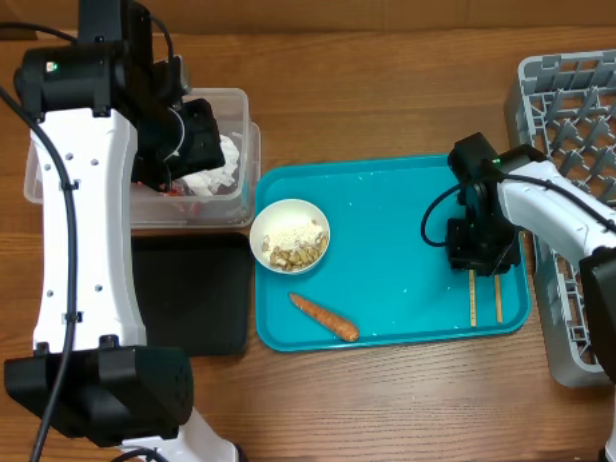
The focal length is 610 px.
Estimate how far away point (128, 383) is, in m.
0.416
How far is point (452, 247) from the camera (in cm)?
83.1
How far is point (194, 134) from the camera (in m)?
0.633
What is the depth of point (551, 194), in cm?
60.3
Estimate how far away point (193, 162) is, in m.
0.629
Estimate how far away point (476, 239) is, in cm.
80.3
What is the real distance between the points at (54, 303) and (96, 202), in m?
0.077
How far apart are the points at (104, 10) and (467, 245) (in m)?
0.508
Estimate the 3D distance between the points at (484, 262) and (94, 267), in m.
0.520
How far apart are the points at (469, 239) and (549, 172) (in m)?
0.203
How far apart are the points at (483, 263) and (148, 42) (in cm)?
49.0
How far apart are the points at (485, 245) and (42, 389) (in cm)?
53.6
